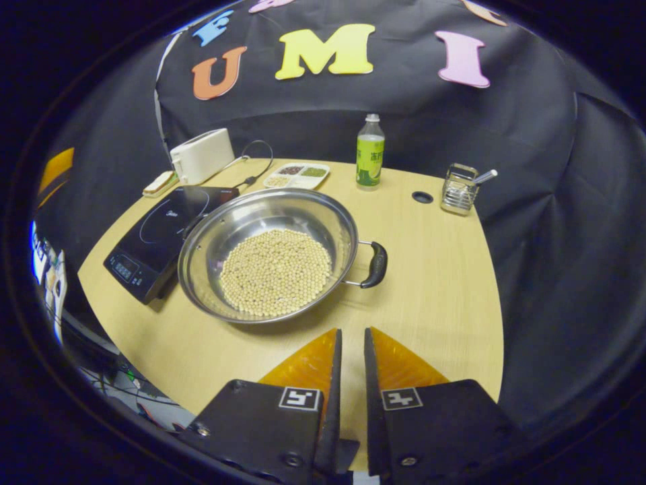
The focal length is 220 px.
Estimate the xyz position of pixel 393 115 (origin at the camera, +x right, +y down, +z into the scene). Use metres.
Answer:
(0.217, -0.489, 0.581)

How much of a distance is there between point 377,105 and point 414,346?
761mm

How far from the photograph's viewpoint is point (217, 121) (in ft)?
2.444

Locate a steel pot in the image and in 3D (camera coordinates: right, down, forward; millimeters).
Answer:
(202, 232), at (-216, -21, 341)

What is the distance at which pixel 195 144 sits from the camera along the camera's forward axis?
53.7 cm

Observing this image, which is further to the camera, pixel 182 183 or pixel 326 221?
pixel 182 183

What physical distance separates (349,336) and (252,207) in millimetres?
307

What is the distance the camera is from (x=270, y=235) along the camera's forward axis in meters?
0.394

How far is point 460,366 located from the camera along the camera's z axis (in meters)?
0.195

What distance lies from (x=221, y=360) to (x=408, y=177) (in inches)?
25.91

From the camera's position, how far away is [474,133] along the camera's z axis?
0.502 metres

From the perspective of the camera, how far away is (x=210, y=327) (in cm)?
27.4

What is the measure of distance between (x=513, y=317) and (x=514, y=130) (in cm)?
81.4

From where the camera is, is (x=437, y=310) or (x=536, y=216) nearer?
(x=437, y=310)

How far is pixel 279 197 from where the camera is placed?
0.396 m

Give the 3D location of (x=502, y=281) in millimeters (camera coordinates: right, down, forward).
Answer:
(824, 206, 732)

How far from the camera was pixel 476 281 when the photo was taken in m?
0.295

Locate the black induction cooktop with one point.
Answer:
[155, 232]
